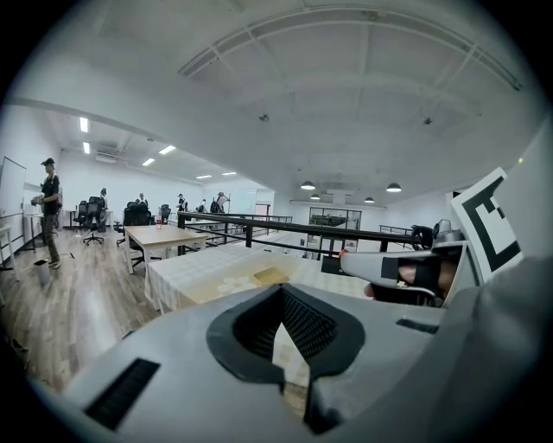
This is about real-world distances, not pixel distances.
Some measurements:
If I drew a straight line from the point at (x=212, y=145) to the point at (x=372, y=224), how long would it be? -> 8.26 m
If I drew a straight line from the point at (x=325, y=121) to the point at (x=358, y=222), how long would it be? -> 6.02 m
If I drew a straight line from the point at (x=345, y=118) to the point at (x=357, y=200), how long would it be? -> 5.19 m
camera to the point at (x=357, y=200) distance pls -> 6.69 m
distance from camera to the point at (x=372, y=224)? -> 6.58 m
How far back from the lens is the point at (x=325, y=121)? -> 2.79 m
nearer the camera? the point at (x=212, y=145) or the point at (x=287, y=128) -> the point at (x=212, y=145)
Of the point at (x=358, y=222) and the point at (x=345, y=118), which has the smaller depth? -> the point at (x=345, y=118)
